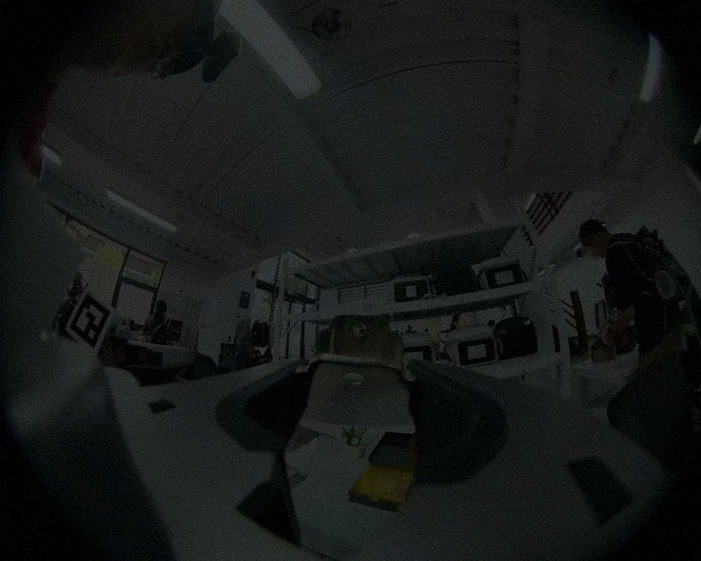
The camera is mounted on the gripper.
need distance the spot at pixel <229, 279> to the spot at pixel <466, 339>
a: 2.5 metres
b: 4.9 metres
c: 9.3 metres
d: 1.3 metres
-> b: 4.9 metres
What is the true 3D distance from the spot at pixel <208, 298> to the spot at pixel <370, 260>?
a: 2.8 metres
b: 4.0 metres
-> b: 4.0 metres
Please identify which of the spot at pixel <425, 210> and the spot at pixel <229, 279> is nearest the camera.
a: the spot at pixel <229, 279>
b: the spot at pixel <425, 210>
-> b: the spot at pixel <425, 210>
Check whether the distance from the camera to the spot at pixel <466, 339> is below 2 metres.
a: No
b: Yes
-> b: Yes
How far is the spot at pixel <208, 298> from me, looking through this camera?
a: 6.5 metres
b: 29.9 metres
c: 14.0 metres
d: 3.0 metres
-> d: 3.0 metres
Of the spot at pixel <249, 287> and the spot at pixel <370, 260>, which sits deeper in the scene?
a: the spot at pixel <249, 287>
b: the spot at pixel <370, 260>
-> a: the spot at pixel <249, 287>
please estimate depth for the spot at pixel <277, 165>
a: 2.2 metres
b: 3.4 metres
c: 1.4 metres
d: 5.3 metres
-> c: 1.4 metres
